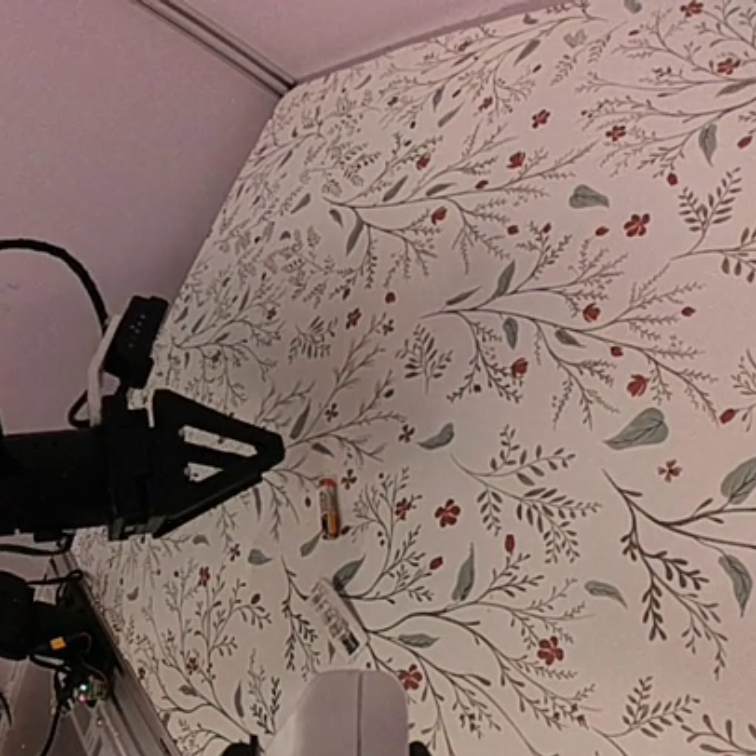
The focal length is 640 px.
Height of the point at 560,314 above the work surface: 0.0cm
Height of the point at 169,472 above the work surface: 14.2cm
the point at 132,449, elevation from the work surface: 16.2cm
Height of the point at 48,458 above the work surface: 19.5cm
